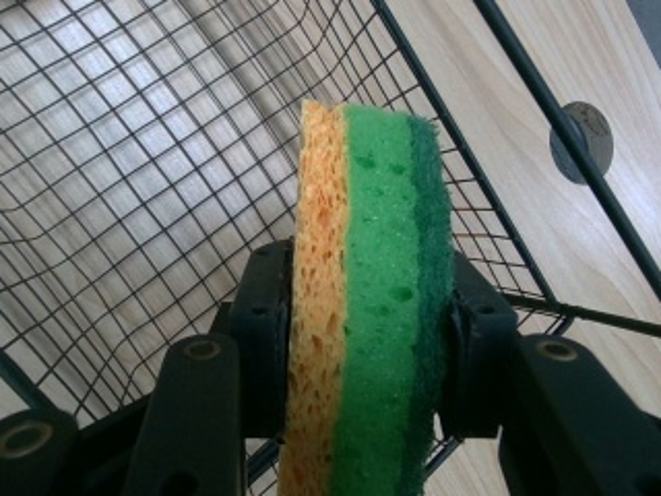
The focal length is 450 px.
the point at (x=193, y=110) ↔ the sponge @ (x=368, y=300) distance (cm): 15.1
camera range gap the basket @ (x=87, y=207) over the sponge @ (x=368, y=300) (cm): 10.3
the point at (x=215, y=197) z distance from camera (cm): 19.6
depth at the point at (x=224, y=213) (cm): 19.7
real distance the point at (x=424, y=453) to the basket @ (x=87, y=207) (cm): 16.1
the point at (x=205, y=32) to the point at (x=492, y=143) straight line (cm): 15.8
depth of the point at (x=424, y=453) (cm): 7.7
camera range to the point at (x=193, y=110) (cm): 19.3
